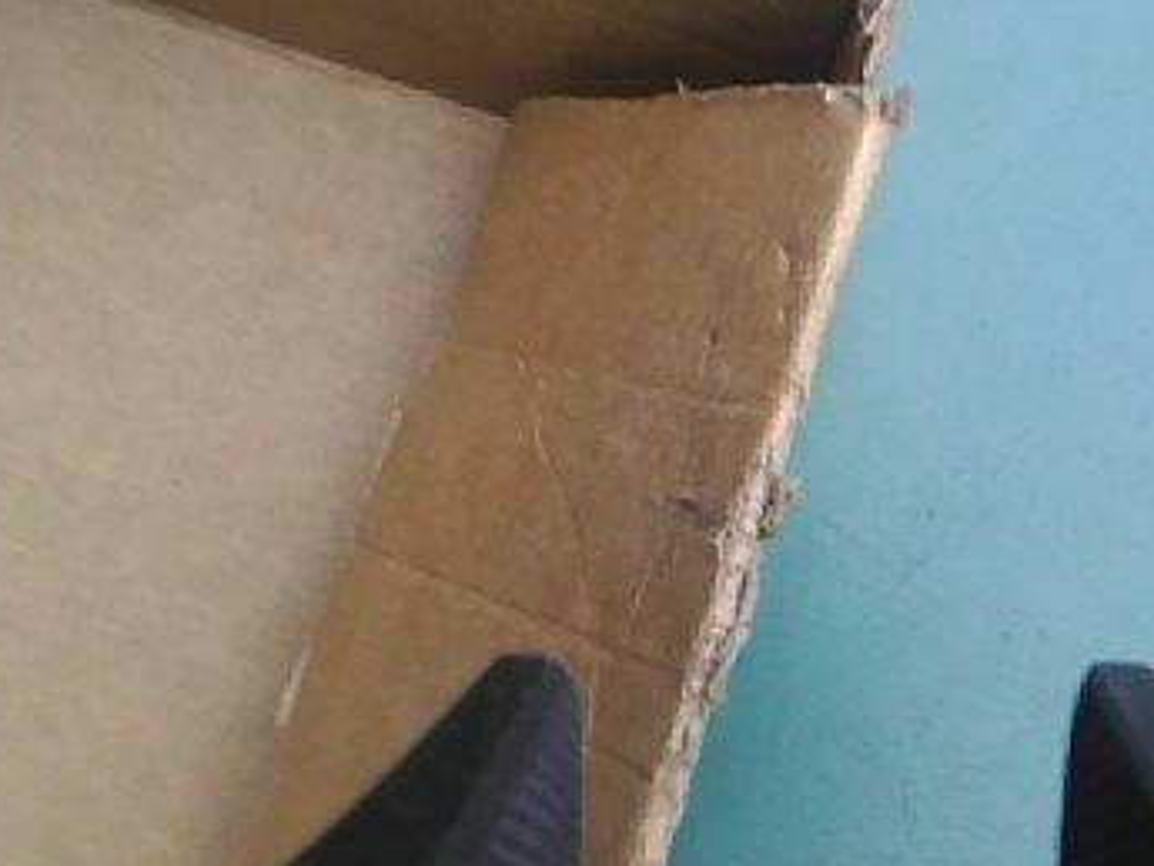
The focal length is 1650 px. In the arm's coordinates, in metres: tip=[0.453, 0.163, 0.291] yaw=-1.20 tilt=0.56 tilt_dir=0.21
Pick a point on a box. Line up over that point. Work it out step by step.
Box: at (71, 386)
Going straight down, the gripper lands at: (703, 708)
Error right in the image ≈ -0.116 m
Error up in the image ≈ 0.056 m
Image right, in the arm's axes = (cos(yaw), sin(yaw)) = (cos(-1.20), sin(-1.20)) = (0.362, -0.932)
Image up, in the arm's axes = (-sin(yaw), cos(yaw)) = (0.932, 0.362)
Move = error right × image right + error up × image up = -0.116 × (0.362, -0.932) + 0.056 × (0.932, 0.362) = (0.010, 0.128) m
Goal = tip + move = (0.453, 0.163) + (0.010, 0.128) = (0.463, 0.291) m
Distance to move = √(0.010² + 0.128²) = 0.128 m
Lined up already (within 0.02 m)? 0.128 ≥ 0.02, so no
